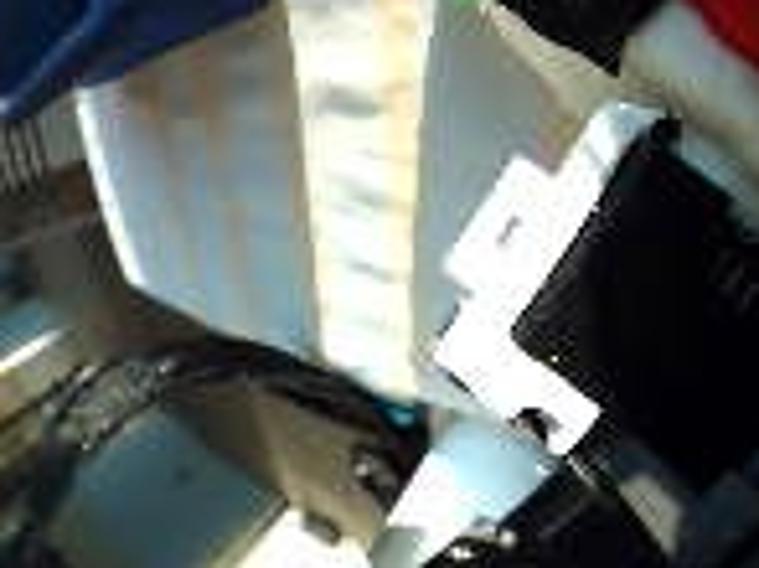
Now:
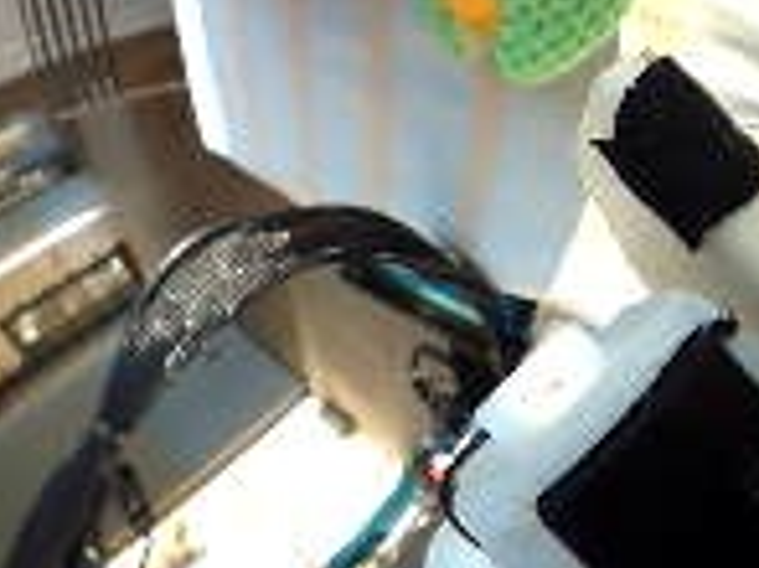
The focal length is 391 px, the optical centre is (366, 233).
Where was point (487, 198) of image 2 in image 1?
[332, 318]
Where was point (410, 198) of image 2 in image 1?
[280, 326]
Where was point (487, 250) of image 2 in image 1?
[346, 360]
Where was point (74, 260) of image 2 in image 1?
[33, 387]
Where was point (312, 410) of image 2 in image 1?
[295, 522]
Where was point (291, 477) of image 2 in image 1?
out of view
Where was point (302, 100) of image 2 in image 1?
[190, 246]
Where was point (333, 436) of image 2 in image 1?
[319, 547]
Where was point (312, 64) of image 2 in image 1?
[192, 217]
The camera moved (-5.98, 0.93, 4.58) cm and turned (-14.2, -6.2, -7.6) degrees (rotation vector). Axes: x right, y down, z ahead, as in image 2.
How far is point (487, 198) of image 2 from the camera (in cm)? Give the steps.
Same point in image 1: (332, 318)
Lens distortion: small
Corrected for the turn = (332, 318) rotated by (14.2, 6.2, 7.6) degrees = (370, 218)
Disparity in x = 370 - 487 = -117 px
Pixels from centre = 370 - 366 = 4 px
Depth = (focal length · move right - pixels from centre · move ahead) / disparity = (391 · (-5.98) - 4 · 4.58) / (-117) = (-2338.18 - 18.32) / (-117) = -2356.5 / (-117) = 20.1 cm
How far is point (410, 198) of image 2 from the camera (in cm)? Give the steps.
Same point in image 1: (280, 326)
Lens distortion: small
Corrected for the turn = (280, 326) rotated by (14.2, 6.2, 7.6) degrees = (320, 218)
Disparity in x = 320 - 410 = -90 px
Pixels from centre = 320 - 366 = -46 px
Depth = (focal length · move right - pixels from centre · move ahead) / disparity = (391 · (-5.98) - (-46) · 4.58) / (-90) = (-2338.18 - (-210.68)) / (-90) = -2127.5 / (-90) = 23.6 cm
